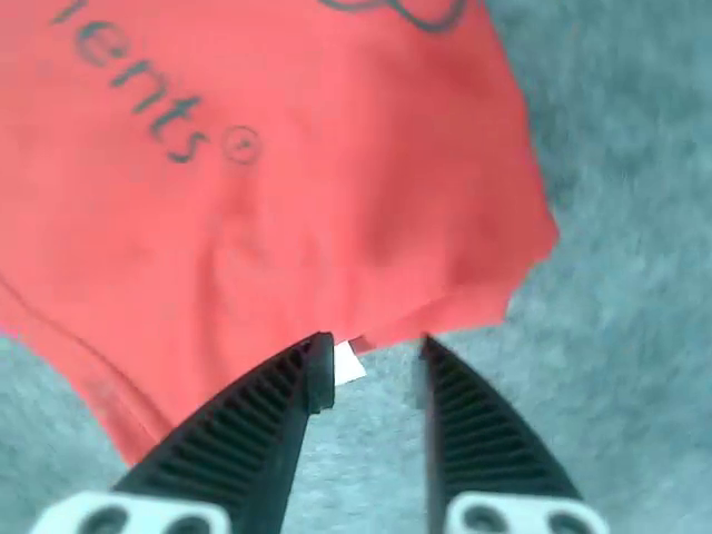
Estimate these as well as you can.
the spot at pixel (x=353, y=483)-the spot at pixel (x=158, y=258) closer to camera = spot at pixel (x=158, y=258)
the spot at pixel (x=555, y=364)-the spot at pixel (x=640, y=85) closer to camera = spot at pixel (x=640, y=85)
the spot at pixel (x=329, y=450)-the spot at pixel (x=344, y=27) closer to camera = spot at pixel (x=344, y=27)
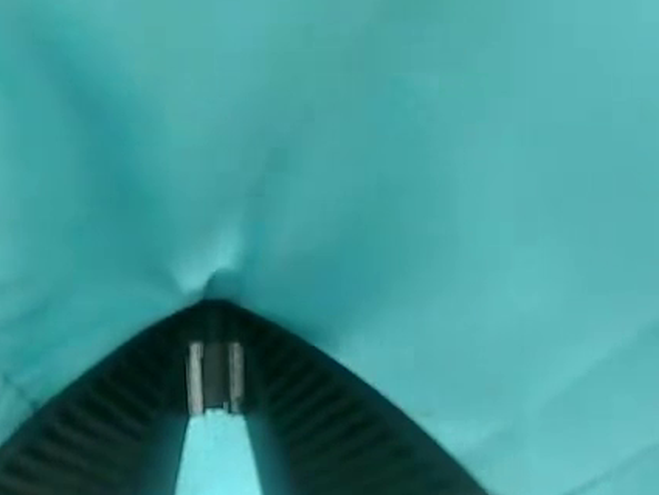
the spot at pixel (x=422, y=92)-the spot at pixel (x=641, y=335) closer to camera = spot at pixel (x=422, y=92)
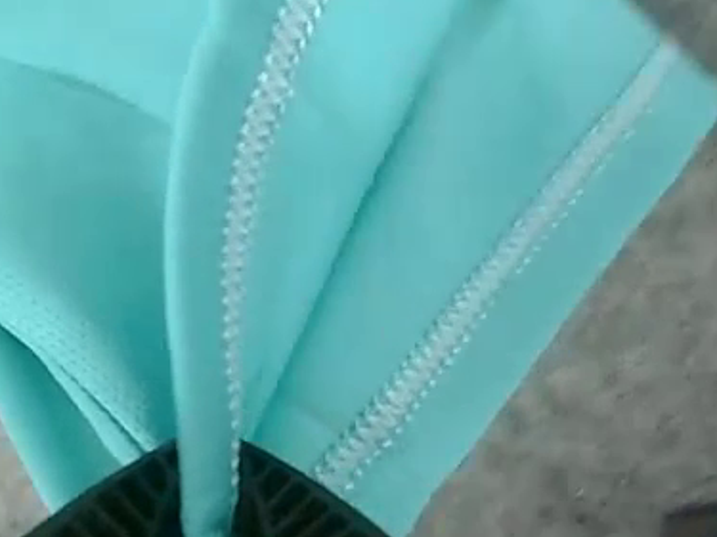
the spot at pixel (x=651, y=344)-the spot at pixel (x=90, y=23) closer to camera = spot at pixel (x=90, y=23)
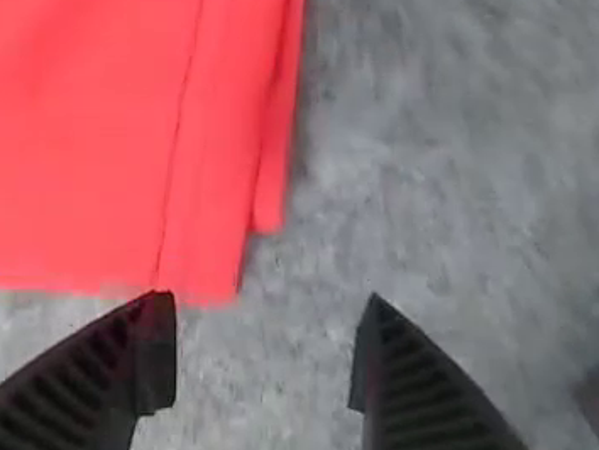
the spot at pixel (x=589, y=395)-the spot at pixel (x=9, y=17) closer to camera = spot at pixel (x=9, y=17)
